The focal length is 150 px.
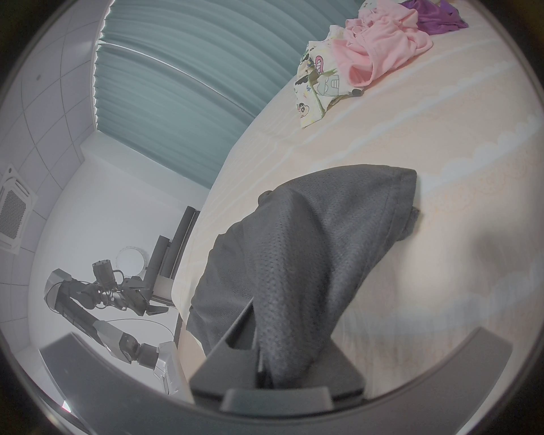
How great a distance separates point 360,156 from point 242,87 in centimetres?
163.4

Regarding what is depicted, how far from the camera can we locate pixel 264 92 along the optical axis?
117.5 cm

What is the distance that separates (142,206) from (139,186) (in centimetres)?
33.8

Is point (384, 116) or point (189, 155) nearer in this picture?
point (384, 116)

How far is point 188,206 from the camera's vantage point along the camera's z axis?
229.4cm

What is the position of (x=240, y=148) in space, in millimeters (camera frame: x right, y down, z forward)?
(-175, -396, 785)

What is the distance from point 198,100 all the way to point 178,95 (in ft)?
0.853

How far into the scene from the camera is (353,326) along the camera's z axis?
0.069 metres

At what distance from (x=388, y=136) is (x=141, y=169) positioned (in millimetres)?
2912

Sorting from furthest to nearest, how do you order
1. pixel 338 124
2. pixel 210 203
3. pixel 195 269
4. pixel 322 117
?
pixel 210 203 > pixel 195 269 > pixel 322 117 > pixel 338 124

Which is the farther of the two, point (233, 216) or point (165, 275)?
point (165, 275)

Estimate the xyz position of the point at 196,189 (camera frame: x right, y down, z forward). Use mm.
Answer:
(-1318, -499, 2401)

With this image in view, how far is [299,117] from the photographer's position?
0.932ft

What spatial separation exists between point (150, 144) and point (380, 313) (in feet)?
9.275

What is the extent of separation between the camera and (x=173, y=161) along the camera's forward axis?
2026 mm

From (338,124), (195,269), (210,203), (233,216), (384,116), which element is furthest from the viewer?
(210,203)

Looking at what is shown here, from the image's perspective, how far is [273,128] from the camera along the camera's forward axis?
1.346 ft

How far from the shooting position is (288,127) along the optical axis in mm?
308

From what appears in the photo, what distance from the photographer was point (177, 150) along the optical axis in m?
1.857

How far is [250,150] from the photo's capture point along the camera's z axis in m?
0.535

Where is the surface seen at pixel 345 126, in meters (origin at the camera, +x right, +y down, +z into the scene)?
(0.091, -0.112, 0.151)

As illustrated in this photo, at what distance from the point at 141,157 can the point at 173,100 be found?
4.204 feet

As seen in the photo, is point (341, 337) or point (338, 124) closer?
point (341, 337)
